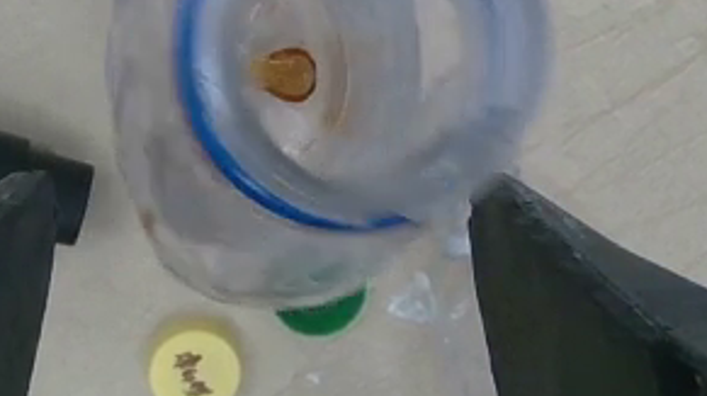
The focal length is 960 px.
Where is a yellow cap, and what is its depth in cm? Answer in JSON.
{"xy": [193, 368], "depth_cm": 29.9}
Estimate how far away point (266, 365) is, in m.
0.31
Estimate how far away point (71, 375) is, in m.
0.30
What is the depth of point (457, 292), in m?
0.32
